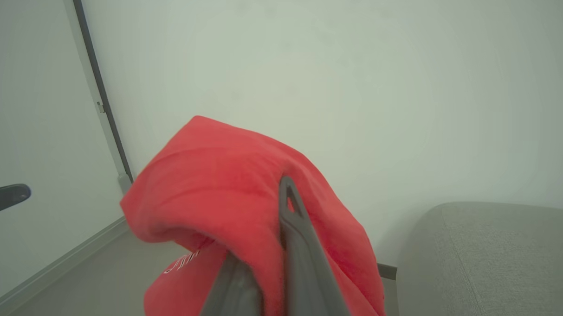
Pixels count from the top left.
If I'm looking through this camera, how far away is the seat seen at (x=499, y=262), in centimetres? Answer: 27.1 cm
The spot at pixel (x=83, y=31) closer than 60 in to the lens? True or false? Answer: True
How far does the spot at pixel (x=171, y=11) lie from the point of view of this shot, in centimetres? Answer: 60.0 cm
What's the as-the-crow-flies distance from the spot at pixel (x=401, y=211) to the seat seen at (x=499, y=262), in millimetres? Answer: 276 mm
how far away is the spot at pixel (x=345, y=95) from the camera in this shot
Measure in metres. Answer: 0.509 m
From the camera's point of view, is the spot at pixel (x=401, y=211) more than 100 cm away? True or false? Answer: False
